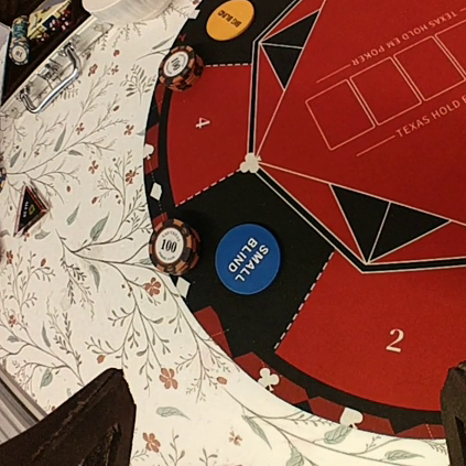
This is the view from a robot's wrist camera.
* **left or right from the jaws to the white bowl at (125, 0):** left
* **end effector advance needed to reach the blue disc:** 14.9 centimetres
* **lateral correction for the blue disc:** left
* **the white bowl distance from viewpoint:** 30.4 centimetres
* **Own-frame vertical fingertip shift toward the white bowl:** up
